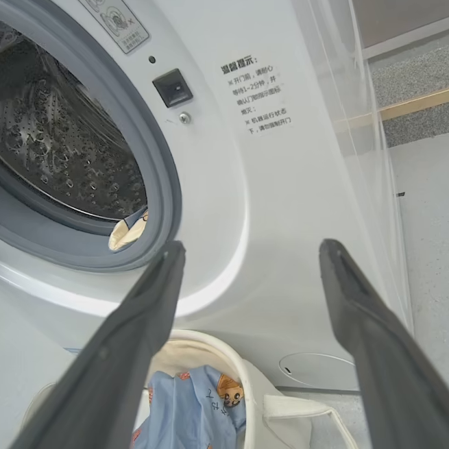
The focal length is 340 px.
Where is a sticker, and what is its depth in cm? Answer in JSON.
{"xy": [252, 77], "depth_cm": 20.0}
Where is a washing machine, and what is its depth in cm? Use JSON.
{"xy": [66, 96], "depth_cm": 62.5}
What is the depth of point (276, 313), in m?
0.364
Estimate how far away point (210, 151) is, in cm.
26.4
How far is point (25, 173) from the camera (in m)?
0.470
